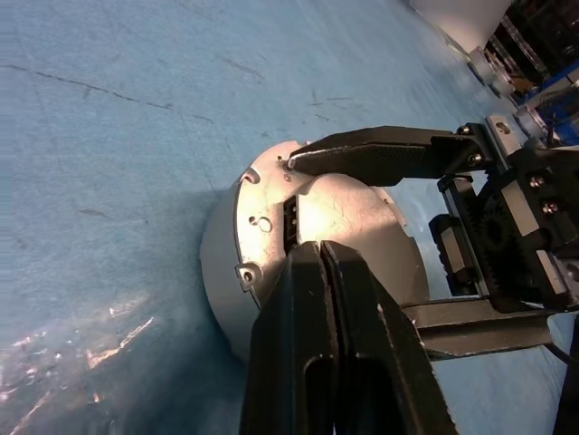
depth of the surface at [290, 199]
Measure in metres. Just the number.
0.122
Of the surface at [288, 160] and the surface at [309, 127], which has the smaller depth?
surface at [288, 160]
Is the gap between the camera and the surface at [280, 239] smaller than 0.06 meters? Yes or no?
No
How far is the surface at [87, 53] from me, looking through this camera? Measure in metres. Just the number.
0.159
